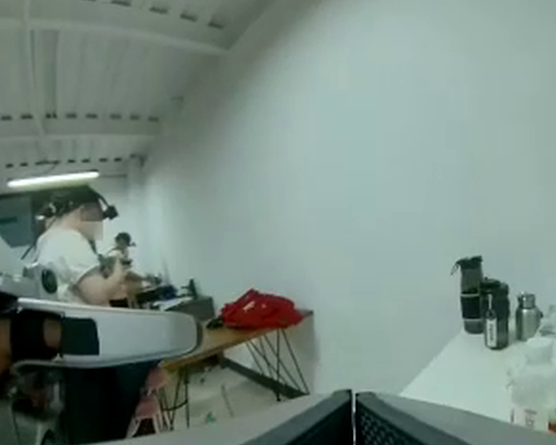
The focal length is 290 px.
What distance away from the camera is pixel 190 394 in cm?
225.8

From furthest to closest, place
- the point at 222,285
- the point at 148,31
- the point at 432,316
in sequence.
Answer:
the point at 222,285, the point at 148,31, the point at 432,316

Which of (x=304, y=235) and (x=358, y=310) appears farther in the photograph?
(x=304, y=235)

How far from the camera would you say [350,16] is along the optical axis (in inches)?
48.76

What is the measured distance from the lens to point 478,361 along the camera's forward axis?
564 mm

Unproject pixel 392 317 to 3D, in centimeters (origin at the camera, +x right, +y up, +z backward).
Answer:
(50.2, -42.9, -117.7)

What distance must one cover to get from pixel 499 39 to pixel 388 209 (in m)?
0.778

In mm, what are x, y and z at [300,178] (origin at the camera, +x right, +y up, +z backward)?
(120, 240, -1588)

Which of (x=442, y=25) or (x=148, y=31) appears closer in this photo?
(x=442, y=25)

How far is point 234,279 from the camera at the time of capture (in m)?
2.323

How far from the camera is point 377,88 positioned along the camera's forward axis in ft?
3.790

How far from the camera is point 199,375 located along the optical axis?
2.633 meters

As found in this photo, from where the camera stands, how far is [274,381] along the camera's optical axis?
2.047m

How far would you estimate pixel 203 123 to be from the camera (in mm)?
2530

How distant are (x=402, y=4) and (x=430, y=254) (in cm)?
107.3

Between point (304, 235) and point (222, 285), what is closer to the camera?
point (304, 235)

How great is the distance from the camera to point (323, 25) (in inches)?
54.38

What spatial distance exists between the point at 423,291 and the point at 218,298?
1.969 meters

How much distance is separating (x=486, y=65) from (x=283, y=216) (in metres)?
1.274

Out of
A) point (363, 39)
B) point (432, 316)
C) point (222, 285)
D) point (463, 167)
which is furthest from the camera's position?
point (222, 285)

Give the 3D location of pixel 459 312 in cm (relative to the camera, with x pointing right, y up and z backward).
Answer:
(67.9, -33.9, -91.9)

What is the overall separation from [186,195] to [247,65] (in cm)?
142.9

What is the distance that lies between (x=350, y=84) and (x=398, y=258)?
831mm
